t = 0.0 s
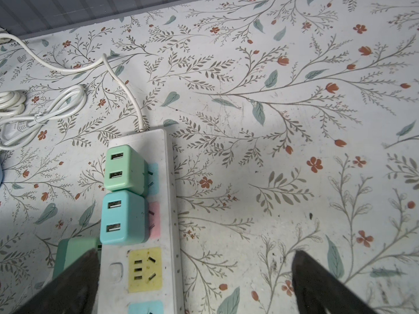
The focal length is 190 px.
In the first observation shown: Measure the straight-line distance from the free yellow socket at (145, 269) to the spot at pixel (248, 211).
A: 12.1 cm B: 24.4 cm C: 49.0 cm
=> A
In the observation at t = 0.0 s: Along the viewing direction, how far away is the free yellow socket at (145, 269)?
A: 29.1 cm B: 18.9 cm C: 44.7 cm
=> B
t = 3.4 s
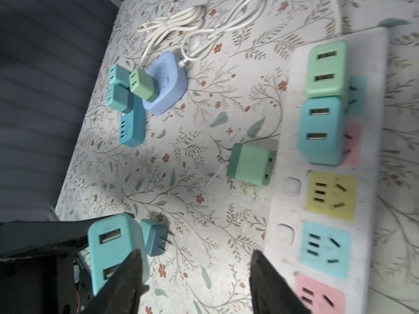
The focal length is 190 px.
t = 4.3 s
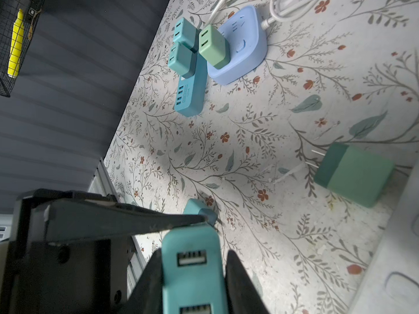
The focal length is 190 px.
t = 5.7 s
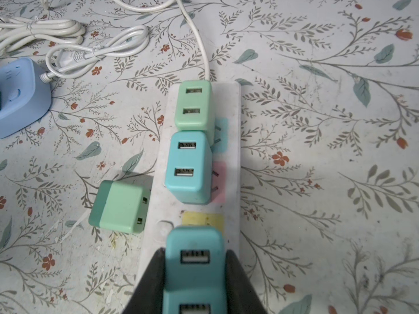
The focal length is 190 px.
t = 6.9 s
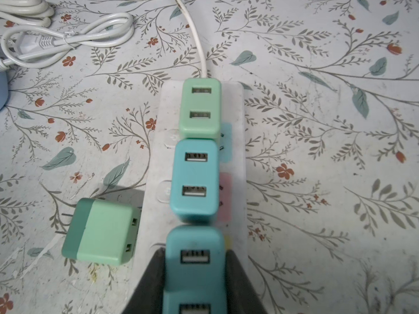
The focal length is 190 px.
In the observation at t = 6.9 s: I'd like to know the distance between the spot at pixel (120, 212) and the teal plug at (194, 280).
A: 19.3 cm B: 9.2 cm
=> B
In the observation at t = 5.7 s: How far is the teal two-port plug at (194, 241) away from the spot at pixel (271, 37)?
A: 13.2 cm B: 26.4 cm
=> B
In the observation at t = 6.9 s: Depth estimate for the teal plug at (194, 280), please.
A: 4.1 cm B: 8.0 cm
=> B
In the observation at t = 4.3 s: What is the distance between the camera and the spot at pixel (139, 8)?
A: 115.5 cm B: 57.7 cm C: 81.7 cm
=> B
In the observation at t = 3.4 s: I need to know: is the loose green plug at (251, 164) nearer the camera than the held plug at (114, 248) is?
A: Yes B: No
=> B
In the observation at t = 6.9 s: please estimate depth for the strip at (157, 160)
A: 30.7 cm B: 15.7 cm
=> B
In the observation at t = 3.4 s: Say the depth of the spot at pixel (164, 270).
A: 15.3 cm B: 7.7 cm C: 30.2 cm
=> C
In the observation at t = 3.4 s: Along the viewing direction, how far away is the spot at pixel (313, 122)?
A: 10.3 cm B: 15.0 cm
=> B
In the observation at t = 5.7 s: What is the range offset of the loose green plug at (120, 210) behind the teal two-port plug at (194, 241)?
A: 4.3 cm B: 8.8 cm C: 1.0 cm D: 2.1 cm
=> B
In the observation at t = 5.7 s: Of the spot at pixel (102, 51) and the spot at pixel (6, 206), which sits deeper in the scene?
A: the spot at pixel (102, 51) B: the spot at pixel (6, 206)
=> A
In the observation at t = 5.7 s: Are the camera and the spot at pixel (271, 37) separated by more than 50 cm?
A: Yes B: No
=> B
